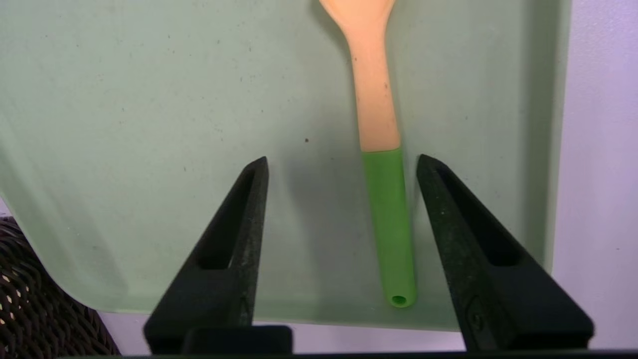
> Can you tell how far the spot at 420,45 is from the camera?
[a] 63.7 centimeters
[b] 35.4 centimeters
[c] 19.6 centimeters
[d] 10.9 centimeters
[d] 10.9 centimeters
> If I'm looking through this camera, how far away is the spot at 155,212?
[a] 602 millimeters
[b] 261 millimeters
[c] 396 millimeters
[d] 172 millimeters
[d] 172 millimeters
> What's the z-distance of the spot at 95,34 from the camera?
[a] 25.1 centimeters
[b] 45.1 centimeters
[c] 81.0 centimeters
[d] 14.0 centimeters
[d] 14.0 centimeters
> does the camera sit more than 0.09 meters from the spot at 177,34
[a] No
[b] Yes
[b] Yes
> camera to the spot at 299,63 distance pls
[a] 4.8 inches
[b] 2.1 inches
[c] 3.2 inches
[a] 4.8 inches
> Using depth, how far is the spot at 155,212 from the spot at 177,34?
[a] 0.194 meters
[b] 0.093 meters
[b] 0.093 meters
